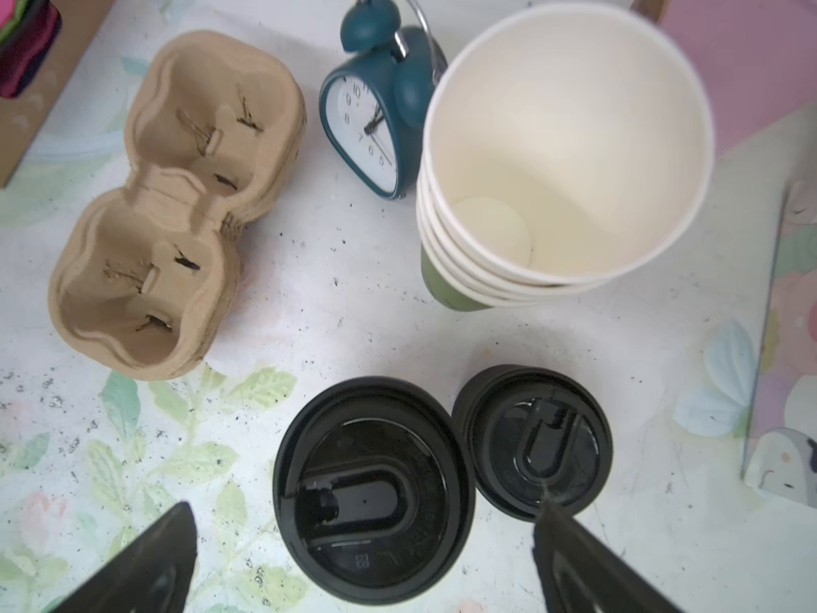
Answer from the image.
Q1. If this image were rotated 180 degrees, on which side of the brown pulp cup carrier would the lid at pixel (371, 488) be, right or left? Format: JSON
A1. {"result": "left"}

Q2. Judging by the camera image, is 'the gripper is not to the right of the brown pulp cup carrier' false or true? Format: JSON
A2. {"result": "false"}

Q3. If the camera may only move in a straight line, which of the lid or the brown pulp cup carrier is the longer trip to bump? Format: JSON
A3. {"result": "the brown pulp cup carrier"}

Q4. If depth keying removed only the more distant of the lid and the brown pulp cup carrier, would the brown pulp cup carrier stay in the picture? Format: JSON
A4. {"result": "no"}

